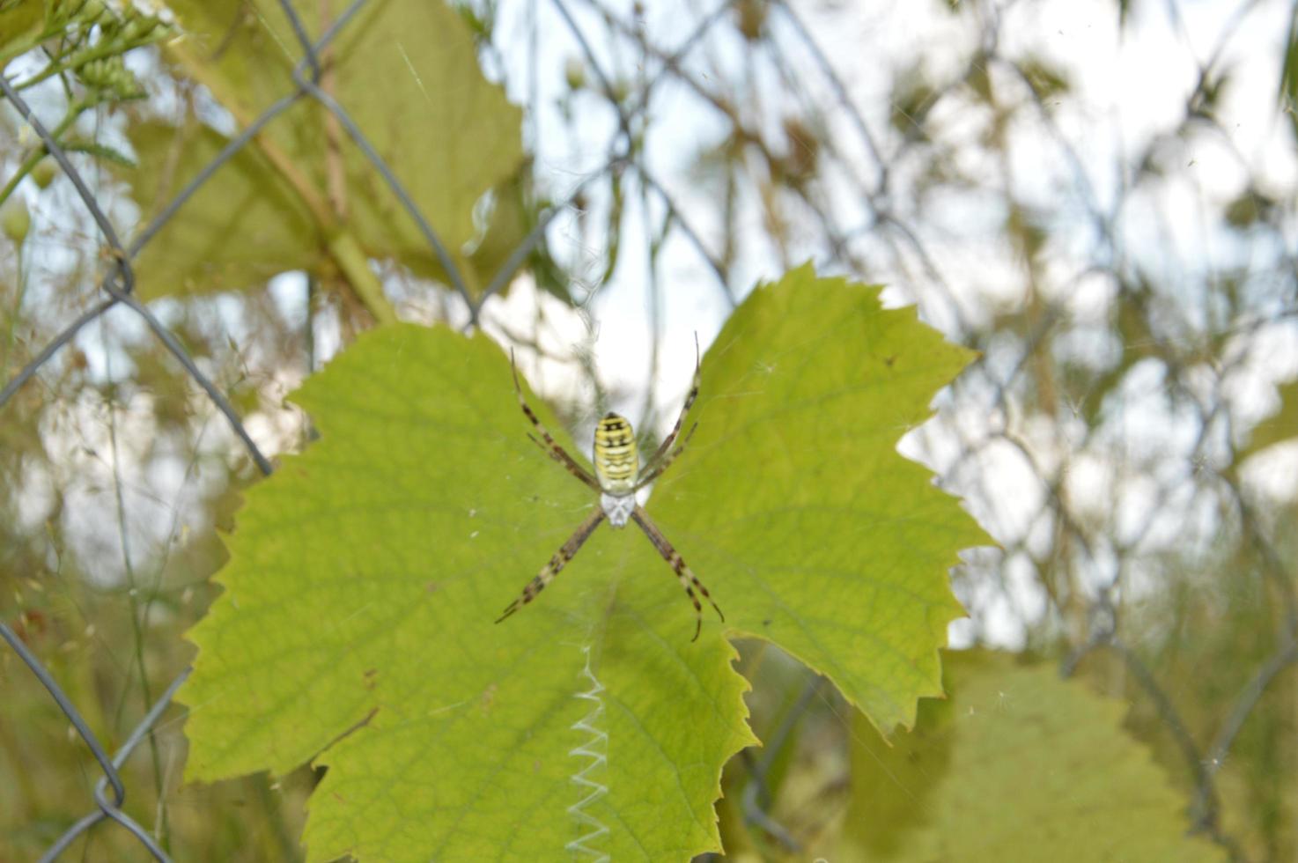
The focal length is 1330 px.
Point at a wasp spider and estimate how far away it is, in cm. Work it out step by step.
Location: (615, 492)
Opposite edges: (605, 414), (696, 640)
Span in pixels = √((696 - 605)² + (640 - 414)²) = 244 px
Real span ≈ 3.4 cm
Depth = focal length × real span / span in pixels = 1330 × 3.4 / 244 = 18.5 cm
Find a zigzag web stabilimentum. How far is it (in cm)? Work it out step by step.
Location: (589, 767)
Opposite edges: (586, 855), (589, 648)
Span in pixels = √((589 - 586)² + (855 - 648)²) = 207 px
Real span ≈ 2.6 cm
Depth = focal length × real span / span in pixels = 1330 × 2.6 / 207 = 16.7 cm
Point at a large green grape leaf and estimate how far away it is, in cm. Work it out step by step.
Location: (609, 624)
Opposite edges: (194, 722), (920, 468)
Span in pixels = √((920 - 194)² + (722 - 468)²) = 769 px
Real span ≈ 10.4 cm
Depth = focal length × real span / span in pixels = 1330 × 10.4 / 769 = 18.0 cm
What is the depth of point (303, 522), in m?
0.182
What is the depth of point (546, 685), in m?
0.178
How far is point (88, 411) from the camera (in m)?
0.254
